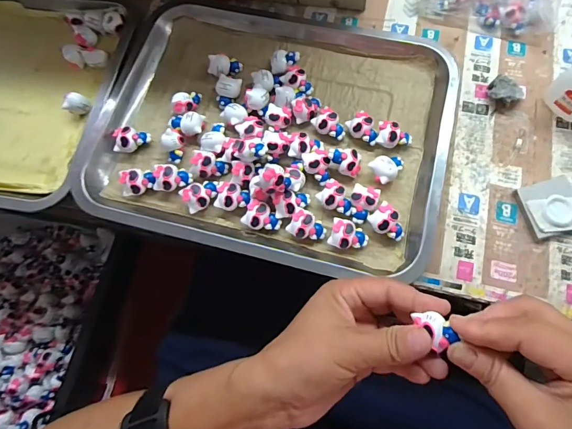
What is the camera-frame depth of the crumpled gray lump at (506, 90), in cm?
40.3
